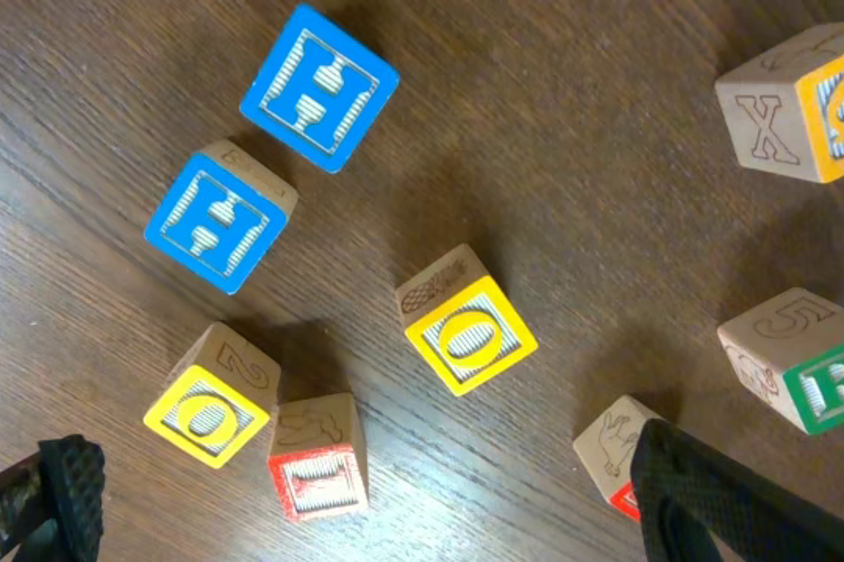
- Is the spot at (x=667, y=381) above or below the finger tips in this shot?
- Above
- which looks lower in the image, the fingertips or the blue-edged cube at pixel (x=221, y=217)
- The fingertips
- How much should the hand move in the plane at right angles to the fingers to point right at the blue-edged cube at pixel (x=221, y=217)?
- Left: 35 mm, up: 27 mm
